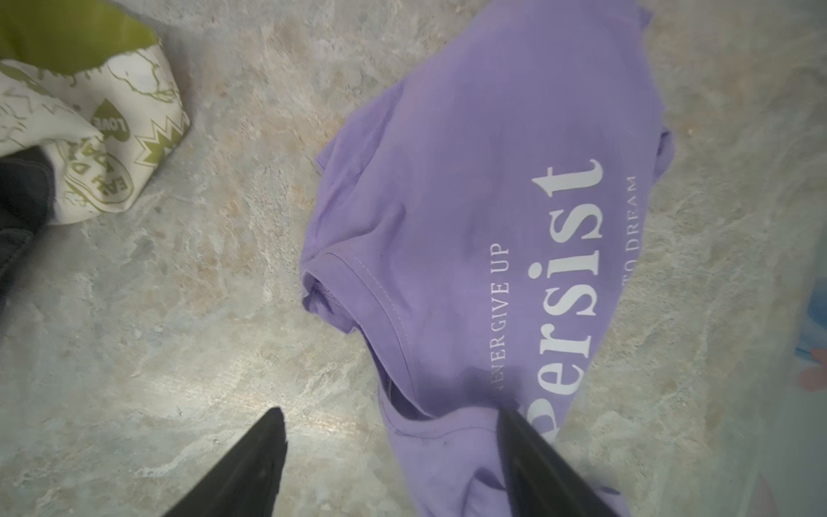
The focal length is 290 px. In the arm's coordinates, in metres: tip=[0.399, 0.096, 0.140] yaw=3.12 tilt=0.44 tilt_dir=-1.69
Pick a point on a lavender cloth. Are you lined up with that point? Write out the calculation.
Lavender cloth: pixel (475, 230)
Spot straight below the gripper: (383, 347)
Gap right in the picture: about 0.057 m
Gap up in the picture: about 0.063 m
Picture right, in the arm's axes = (cos(yaw), sin(yaw)) = (cos(3.12), sin(3.12)) = (-1.000, 0.022)
Picture up, in the arm's axes = (-sin(yaw), cos(yaw)) = (-0.022, -1.000)
Move = gap right * picture right + gap up * picture up = 0.057 * (-1.000, 0.022) + 0.063 * (-0.022, -1.000) = (-0.058, -0.062) m
Goal = tip + move = (0.399, 0.096) + (-0.058, -0.062) = (0.341, 0.034) m
Distance to move = sqrt((-0.058)^2 + (-0.062)^2) = 0.085 m
Lined up (within 0.02 m)? 0.085 >= 0.02, so no
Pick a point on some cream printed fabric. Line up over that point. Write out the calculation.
Cream printed fabric: pixel (104, 117)
Spot straight below the gripper: (383, 347)
Gap right in the picture: about -0.187 m
Gap up in the picture: about 0.137 m
Picture right, in the arm's axes = (cos(yaw), sin(yaw)) = (cos(3.12), sin(3.12)) = (-1.000, 0.022)
Picture up, in the arm's axes = (-sin(yaw), cos(yaw)) = (-0.022, -1.000)
Move = gap right * picture right + gap up * picture up = -0.187 * (-1.000, 0.022) + 0.137 * (-0.022, -1.000) = (0.184, -0.141) m
Goal = tip + move = (0.399, 0.096) + (0.184, -0.141) = (0.583, -0.045) m
Distance to move = sqrt(0.184^2 + (-0.141)^2) = 0.232 m
Lined up to begin with (within 0.02 m)? 0.232 >= 0.02, so no
